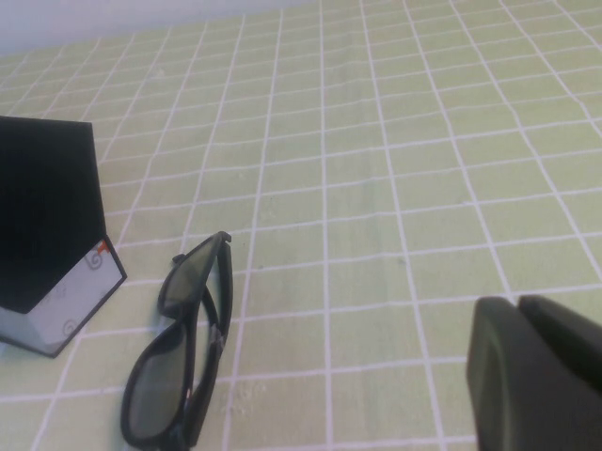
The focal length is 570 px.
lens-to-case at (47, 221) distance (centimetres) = 34.9
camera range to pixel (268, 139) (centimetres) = 48.9
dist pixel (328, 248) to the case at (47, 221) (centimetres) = 17.4
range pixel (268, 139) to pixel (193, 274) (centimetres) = 18.1
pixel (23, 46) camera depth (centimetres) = 80.4
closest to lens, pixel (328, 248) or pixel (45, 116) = pixel (328, 248)
